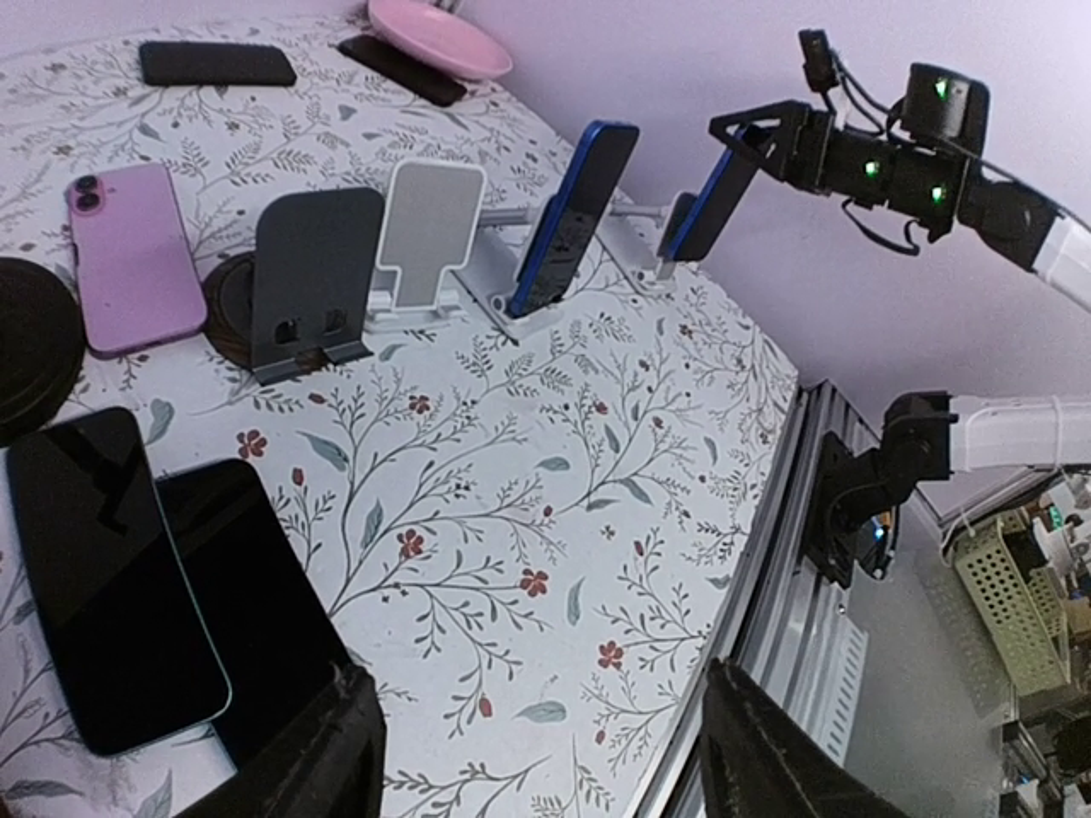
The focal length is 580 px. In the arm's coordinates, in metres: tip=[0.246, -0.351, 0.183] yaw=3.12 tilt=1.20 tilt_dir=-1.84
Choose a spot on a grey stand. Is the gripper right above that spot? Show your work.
Grey stand: pixel (316, 239)
Where the gripper would land: (327, 743)
Gap right in the picture ≈ -0.068 m
Gap up in the picture ≈ 0.200 m
Picture right, in the arm's axes = (cos(yaw), sin(yaw)) = (cos(3.12), sin(3.12)) = (-1.000, 0.022)
Picture up, in the arm's axes = (-sin(yaw), cos(yaw)) = (-0.022, -1.000)
Move = gap right * picture right + gap up * picture up = -0.068 * (-1.000, 0.022) + 0.200 * (-0.022, -1.000) = (0.064, -0.201) m
New position = tip + move = (0.246, -0.351) + (0.064, -0.201) = (0.310, -0.552) m
Distance to move = sqrt(0.064^2 + (-0.201)^2) = 0.211 m
Lined up (within 0.02 m)? 0.211 >= 0.02, so no
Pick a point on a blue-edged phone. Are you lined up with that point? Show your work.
Blue-edged phone: pixel (573, 212)
Where the gripper would land: (327, 743)
Gap right in the picture ≈ 0.067 m
Gap up in the picture ≈ 0.303 m
Picture right, in the arm's axes = (cos(yaw), sin(yaw)) = (cos(3.12), sin(3.12)) = (-1.000, 0.022)
Picture up, in the arm's axes = (-sin(yaw), cos(yaw)) = (-0.022, -1.000)
Move = gap right * picture right + gap up * picture up = 0.067 * (-1.000, 0.022) + 0.303 * (-0.022, -1.000) = (-0.074, -0.302) m
New position = tip + move = (0.246, -0.351) + (-0.074, -0.302) = (0.172, -0.653) m
Distance to move = sqrt((-0.074)^2 + (-0.302)^2) = 0.311 m
Lined up (within 0.02 m)? 0.311 >= 0.02, so no
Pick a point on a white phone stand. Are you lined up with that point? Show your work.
White phone stand: pixel (433, 200)
Where the gripper would land: (327, 743)
Gap right in the picture ≈ -0.018 m, after correcting for the viewing angle (in raw pixels, the point is right of the landing spot)
Gap up in the picture ≈ 0.273 m
Picture right, in the arm's axes = (cos(yaw), sin(yaw)) = (cos(3.12), sin(3.12)) = (-1.000, 0.022)
Picture up, in the arm's axes = (-sin(yaw), cos(yaw)) = (-0.022, -1.000)
Move = gap right * picture right + gap up * picture up = -0.018 * (-1.000, 0.022) + 0.273 * (-0.022, -1.000) = (0.012, -0.273) m
New position = tip + move = (0.246, -0.351) + (0.012, -0.273) = (0.258, -0.624) m
Distance to move = sqrt(0.012^2 + (-0.273)^2) = 0.273 m
Lined up (within 0.02 m)? 0.273 >= 0.02, so no
